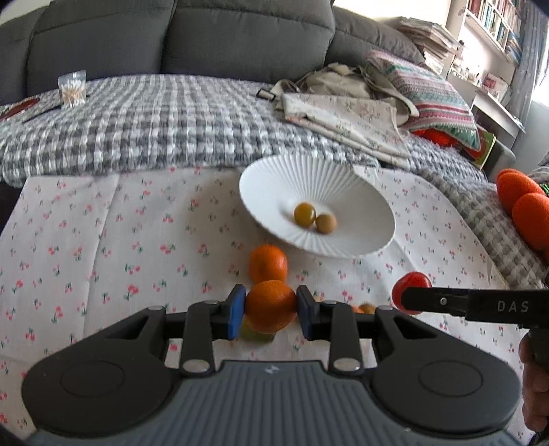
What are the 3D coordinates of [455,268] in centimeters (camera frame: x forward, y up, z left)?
(32.9, -6.1, -29.6)

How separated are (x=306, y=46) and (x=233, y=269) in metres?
0.846

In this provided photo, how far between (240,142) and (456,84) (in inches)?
60.54

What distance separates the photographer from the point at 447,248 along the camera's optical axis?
0.359m

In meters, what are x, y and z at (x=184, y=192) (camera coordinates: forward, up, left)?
(0.339, 0.053, 0.121)

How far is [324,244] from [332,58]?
0.861 meters

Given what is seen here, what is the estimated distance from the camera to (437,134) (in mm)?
663

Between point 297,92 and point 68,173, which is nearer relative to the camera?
point 68,173

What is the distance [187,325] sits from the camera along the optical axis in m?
0.083

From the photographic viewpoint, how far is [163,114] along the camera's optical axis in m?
0.382

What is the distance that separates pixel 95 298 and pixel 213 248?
14.3cm

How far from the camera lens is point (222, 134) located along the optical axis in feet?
1.302

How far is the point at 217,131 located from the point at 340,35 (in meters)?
0.792

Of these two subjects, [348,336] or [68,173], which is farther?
[68,173]

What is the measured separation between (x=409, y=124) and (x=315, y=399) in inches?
30.37

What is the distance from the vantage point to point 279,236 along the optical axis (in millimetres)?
256

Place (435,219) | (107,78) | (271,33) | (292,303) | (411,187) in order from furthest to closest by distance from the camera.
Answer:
(271,33) → (107,78) → (411,187) → (435,219) → (292,303)

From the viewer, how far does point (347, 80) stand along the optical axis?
0.673m

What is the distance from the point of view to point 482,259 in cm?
34.0

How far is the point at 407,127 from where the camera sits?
2.045ft

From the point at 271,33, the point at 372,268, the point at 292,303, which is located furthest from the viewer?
the point at 271,33

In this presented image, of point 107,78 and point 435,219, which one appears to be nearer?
point 435,219

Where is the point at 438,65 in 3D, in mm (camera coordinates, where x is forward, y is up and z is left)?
(918, 871, -884)
